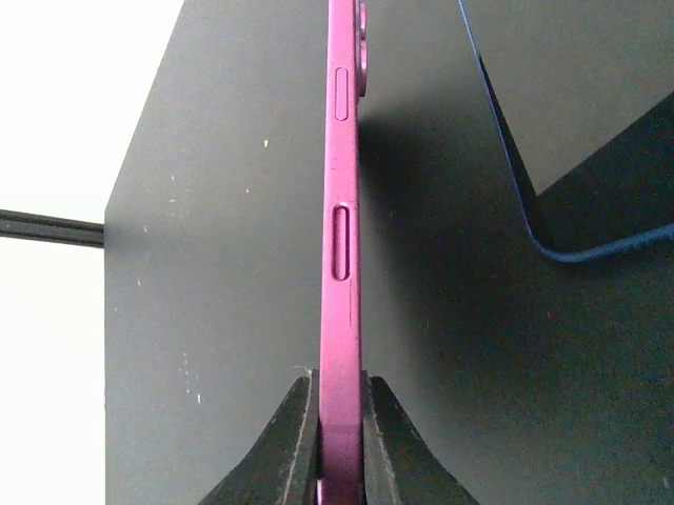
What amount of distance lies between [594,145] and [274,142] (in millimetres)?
174

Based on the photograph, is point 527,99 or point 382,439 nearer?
point 382,439

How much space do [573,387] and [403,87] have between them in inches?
4.67

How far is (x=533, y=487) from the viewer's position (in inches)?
4.22

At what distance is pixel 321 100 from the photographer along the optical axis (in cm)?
20.4

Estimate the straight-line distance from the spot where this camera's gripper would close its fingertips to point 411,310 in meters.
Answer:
0.057

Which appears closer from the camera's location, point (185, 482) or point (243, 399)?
point (243, 399)

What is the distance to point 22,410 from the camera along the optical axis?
19.11 inches

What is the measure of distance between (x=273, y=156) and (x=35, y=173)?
48.1 centimetres

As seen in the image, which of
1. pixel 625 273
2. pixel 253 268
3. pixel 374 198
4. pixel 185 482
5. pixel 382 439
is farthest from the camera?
pixel 185 482

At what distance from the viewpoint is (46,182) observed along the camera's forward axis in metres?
0.561

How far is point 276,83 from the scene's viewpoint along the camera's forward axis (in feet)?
0.798

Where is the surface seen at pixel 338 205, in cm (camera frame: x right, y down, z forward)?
(0.0, -1.1, 8.9)

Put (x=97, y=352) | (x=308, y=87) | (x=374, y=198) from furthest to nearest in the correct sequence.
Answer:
(x=97, y=352) > (x=308, y=87) > (x=374, y=198)

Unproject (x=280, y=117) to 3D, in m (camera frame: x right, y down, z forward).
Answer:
(-0.032, -0.079, 0.234)

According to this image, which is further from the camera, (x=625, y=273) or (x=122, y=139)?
(x=122, y=139)

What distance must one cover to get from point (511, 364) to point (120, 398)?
44.8 cm

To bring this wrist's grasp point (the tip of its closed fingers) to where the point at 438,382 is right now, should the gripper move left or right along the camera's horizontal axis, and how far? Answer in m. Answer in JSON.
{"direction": "right", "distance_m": 0.032}

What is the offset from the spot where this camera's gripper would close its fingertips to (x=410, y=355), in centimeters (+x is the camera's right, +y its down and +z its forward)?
(2.4, 0.1, 4.8)

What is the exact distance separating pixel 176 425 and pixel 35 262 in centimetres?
44.1

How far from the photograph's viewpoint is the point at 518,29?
11.7 centimetres

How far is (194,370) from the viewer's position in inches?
11.50

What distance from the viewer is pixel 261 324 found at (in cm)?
22.5

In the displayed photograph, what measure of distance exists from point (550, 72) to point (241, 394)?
0.211 meters

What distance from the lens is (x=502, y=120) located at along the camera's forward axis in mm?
123

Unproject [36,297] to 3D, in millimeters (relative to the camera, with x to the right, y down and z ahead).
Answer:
(-417, 57, 565)

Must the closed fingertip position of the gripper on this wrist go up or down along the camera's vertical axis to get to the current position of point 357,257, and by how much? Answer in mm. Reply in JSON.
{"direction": "up", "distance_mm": 33}
